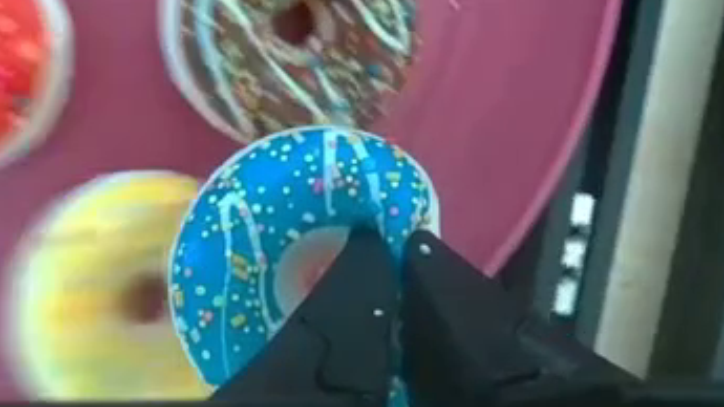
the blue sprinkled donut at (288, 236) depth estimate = 105 millimetres
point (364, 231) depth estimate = 105 millimetres
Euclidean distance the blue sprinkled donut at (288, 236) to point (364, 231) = 12 millimetres
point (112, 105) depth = 130 millimetres
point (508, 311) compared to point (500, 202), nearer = point (508, 311)
